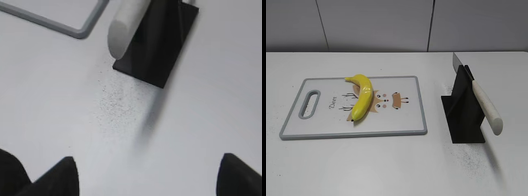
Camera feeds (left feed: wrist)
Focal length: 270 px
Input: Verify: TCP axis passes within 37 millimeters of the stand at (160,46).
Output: Yes
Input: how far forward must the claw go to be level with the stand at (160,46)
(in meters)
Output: To be level with the stand at (160,46), the gripper must still advance 0.291 meters.
